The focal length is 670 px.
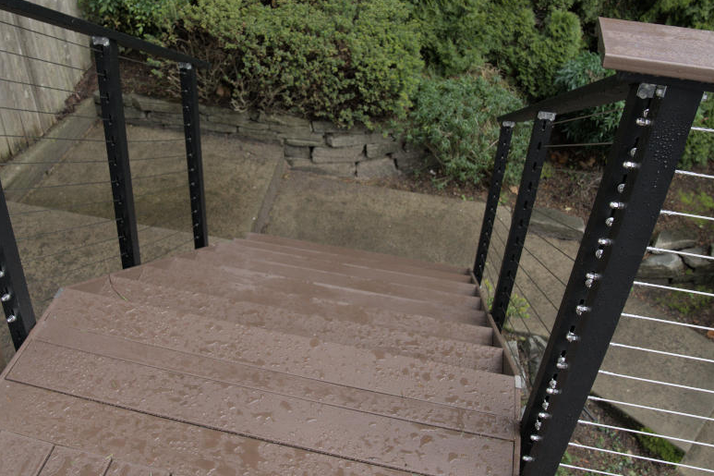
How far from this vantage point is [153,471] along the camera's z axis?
153cm

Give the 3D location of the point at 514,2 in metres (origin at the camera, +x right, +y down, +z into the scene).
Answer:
(1.35, -2.03, 5.78)

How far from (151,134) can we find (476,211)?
248 cm

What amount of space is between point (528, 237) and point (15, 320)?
12.8 feet

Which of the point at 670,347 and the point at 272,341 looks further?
the point at 670,347

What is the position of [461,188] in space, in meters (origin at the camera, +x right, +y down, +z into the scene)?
(0.80, -0.39, 5.26)

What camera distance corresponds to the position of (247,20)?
4616 millimetres

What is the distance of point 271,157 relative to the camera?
494 cm

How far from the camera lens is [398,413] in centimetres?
178

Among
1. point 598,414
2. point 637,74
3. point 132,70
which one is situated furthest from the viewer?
point 132,70

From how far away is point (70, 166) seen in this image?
4219 mm

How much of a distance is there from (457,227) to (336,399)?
3204 mm

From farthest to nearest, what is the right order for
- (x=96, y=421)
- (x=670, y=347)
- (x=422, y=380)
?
(x=670, y=347) → (x=422, y=380) → (x=96, y=421)

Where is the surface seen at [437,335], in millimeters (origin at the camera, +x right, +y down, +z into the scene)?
(293, 356, 2553)

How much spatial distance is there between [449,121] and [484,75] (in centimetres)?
101

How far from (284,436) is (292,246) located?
2360 mm

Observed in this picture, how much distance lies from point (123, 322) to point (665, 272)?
4.13 metres

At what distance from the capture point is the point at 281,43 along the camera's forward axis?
4624 mm

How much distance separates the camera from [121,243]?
2580mm

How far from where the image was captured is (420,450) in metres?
1.68

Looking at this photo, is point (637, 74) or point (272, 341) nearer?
point (637, 74)

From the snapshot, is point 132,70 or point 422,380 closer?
point 422,380

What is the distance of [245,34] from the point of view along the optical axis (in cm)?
459
